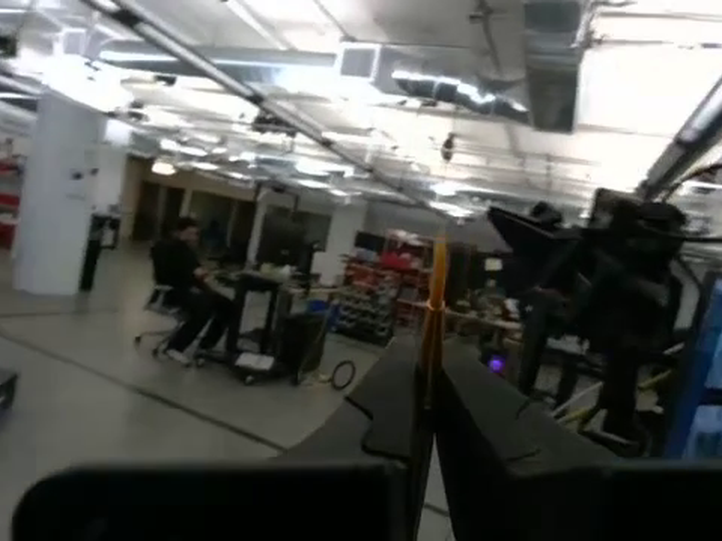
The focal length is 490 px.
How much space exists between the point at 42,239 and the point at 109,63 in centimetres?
194.7

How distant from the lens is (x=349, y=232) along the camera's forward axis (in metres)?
5.71

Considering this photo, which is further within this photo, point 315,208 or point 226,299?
point 315,208

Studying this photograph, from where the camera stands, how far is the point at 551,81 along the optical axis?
283.8 cm

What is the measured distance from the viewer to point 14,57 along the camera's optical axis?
4973 mm

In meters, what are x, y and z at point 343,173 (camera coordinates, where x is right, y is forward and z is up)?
(-0.198, 5.774, 1.142)

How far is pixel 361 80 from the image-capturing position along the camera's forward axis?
3716mm

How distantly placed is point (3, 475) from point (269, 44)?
3470mm

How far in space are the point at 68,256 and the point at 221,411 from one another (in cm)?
276.8

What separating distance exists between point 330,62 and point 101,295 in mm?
4234

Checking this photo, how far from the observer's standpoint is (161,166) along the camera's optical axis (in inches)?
234.49

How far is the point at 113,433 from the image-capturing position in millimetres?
3335

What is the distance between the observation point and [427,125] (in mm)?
4638

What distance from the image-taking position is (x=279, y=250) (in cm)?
560.0

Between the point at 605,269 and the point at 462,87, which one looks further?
the point at 462,87

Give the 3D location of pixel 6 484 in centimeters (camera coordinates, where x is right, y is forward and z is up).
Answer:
(-185.3, 257.5, -112.2)

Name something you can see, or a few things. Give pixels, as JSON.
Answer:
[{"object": "brush", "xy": [435, 307]}]

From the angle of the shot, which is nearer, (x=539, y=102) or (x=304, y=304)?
(x=539, y=102)
